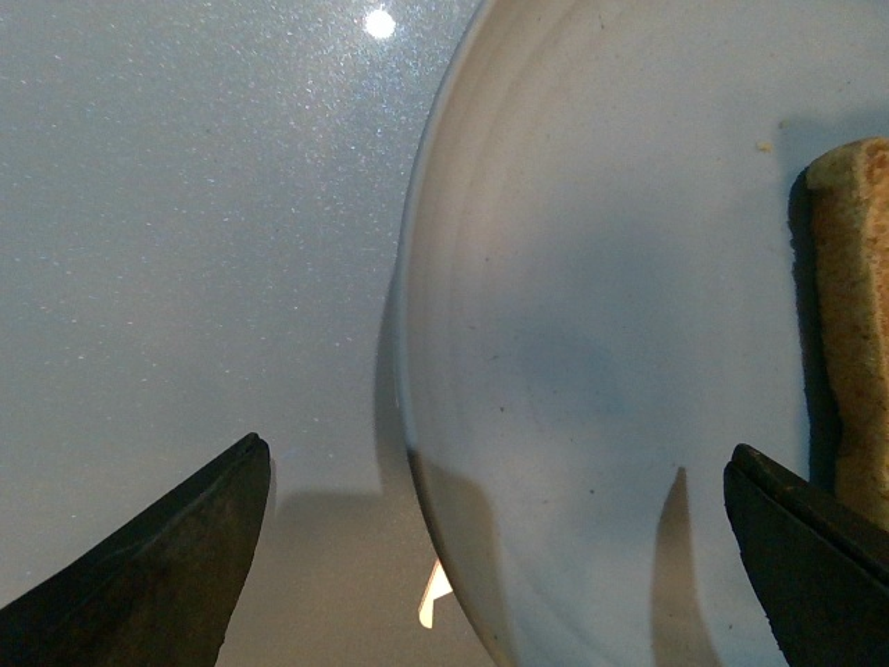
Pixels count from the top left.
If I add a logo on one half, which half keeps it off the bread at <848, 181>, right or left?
Left.
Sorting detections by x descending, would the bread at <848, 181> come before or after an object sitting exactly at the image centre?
Before.
